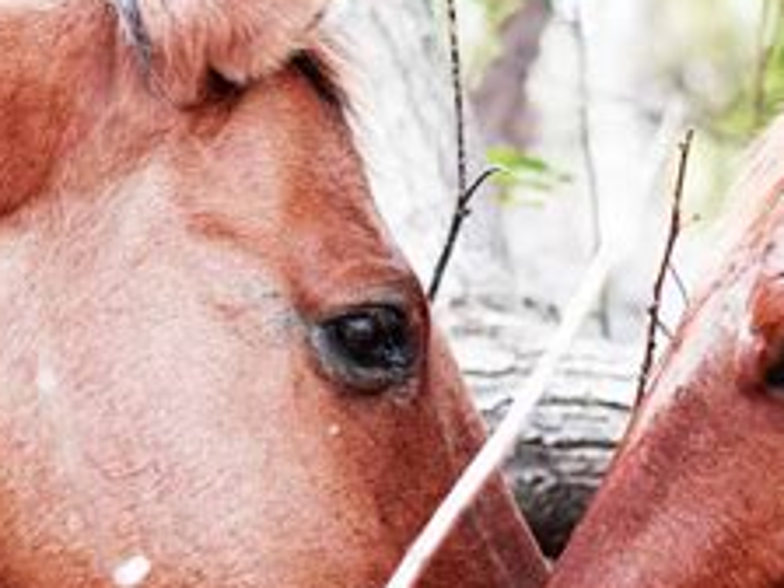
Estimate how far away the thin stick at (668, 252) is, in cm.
397.9
